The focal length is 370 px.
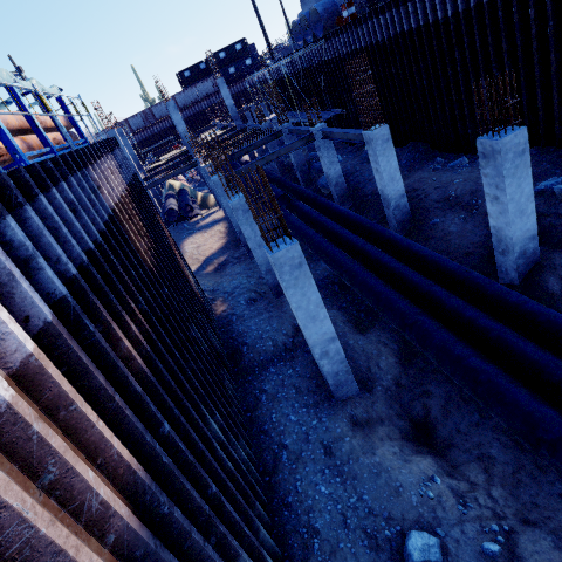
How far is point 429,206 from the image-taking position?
1396 cm

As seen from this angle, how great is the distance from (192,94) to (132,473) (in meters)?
61.7

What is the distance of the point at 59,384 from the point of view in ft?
9.12

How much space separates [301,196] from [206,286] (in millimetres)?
6830

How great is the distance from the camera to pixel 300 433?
888 centimetres

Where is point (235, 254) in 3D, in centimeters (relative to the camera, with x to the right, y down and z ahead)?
(-256, -150, 2059)

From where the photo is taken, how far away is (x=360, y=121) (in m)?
22.0

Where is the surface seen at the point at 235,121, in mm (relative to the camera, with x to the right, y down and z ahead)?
(-4234, -14807, 33790)

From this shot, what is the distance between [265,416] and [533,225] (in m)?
7.59

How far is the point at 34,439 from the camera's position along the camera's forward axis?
2315 millimetres

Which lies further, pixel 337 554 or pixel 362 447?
pixel 362 447

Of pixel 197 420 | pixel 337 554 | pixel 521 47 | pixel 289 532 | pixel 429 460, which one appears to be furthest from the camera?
pixel 521 47

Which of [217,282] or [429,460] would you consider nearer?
[429,460]

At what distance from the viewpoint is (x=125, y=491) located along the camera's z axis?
3220mm

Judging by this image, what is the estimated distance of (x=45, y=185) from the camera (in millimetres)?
4319

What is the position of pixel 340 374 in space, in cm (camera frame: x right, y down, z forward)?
(133, 213, 893)

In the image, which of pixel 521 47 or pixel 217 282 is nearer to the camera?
pixel 521 47

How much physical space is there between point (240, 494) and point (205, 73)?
65847mm

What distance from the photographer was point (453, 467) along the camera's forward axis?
7875 millimetres

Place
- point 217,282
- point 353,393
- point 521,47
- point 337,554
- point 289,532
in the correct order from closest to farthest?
1. point 337,554
2. point 289,532
3. point 353,393
4. point 521,47
5. point 217,282

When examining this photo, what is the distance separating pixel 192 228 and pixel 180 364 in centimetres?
1927

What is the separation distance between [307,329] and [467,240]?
20.8 ft

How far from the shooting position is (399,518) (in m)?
6.85
